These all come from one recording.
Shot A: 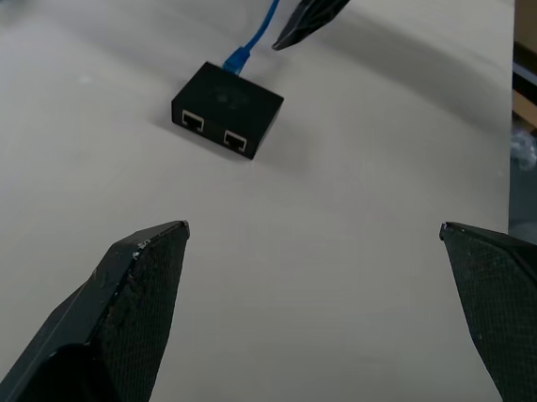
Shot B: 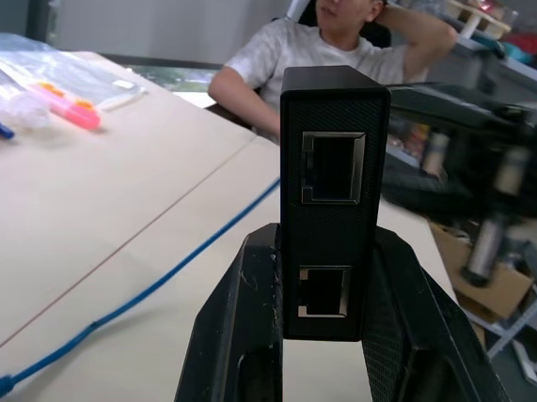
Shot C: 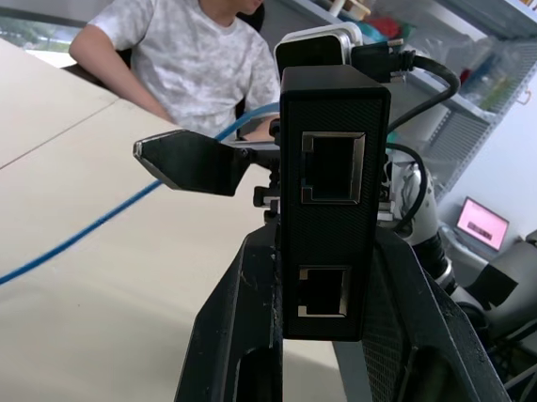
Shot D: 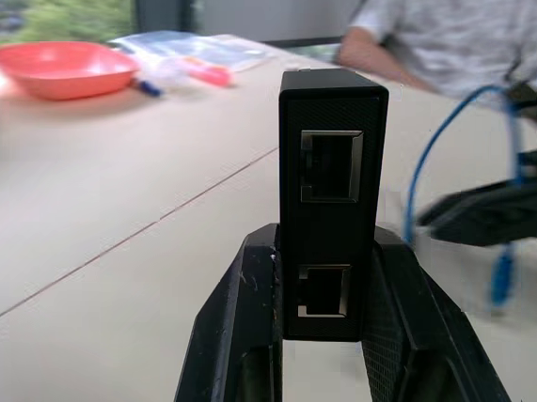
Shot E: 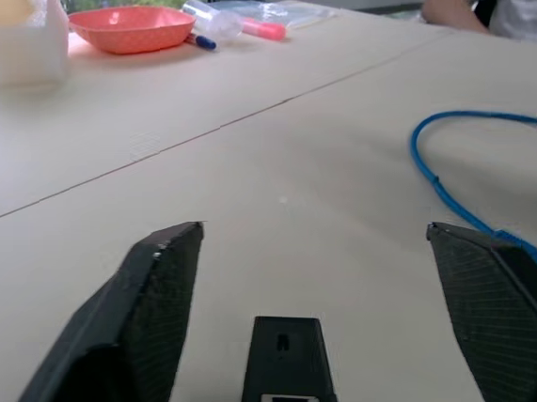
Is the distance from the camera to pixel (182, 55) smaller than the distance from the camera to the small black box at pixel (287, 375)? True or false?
False
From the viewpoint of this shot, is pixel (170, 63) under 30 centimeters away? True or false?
False
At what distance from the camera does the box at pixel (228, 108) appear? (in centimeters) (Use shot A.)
~20.3 centimeters
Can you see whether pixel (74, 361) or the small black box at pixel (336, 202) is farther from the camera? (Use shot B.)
Pixel (74, 361)
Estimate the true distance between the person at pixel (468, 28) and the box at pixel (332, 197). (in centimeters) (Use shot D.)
~96.1 centimeters
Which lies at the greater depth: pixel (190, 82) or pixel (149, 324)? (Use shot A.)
Pixel (190, 82)
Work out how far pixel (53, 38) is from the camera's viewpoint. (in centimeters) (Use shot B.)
~72.4 centimeters
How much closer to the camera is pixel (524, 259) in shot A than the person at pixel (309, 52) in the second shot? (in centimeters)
88.9 centimeters
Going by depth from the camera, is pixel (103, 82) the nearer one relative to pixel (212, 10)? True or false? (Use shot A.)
True
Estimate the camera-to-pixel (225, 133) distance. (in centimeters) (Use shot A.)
~19.7 centimeters
